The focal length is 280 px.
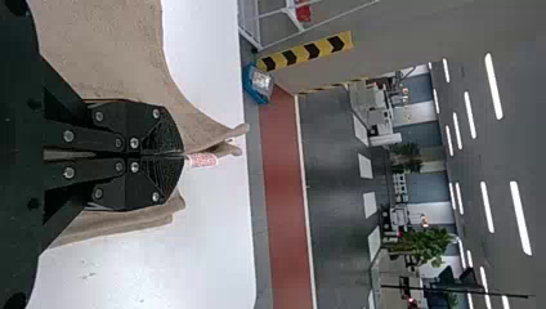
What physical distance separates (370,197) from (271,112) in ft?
17.50

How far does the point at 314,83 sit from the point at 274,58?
1.890 feet

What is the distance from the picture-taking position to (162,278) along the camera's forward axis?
0.32 meters

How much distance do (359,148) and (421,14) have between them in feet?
17.20

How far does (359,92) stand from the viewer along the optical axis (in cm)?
671.3

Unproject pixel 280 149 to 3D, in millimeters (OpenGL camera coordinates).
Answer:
(28, 32, -2712)

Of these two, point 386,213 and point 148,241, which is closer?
point 148,241

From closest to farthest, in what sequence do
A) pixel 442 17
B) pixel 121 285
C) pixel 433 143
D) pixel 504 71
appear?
pixel 121 285
pixel 442 17
pixel 504 71
pixel 433 143

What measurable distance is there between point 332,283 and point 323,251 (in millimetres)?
514

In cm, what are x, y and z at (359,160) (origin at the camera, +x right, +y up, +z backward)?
(196.4, -16.6, -663.8)

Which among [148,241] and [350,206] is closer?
[148,241]

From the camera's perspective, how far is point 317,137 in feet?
12.84

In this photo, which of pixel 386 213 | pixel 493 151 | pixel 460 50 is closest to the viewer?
pixel 460 50

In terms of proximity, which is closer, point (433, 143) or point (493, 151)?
point (493, 151)

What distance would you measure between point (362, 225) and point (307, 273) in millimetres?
3238

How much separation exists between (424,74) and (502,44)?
11461 mm

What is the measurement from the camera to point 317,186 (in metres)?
3.60

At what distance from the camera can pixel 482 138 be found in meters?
6.52

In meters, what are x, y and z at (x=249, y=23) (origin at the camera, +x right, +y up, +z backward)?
(-0.218, 1.010, -2.171)

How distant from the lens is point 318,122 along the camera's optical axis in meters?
4.06

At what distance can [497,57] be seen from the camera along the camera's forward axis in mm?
4945

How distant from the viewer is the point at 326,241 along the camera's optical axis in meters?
3.63

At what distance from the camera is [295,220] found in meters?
2.86
